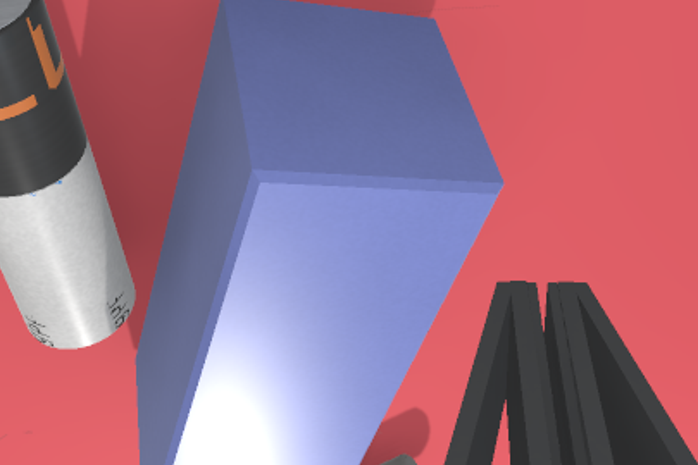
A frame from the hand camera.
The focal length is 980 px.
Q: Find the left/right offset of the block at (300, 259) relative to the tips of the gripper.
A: 0.028 m left
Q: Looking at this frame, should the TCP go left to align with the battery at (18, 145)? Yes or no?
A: yes
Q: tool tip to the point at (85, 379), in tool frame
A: 0.082 m left; 0.072 m down; 0.073 m forward
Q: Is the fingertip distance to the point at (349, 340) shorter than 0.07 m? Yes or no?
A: yes
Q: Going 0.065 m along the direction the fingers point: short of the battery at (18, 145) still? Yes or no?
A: no
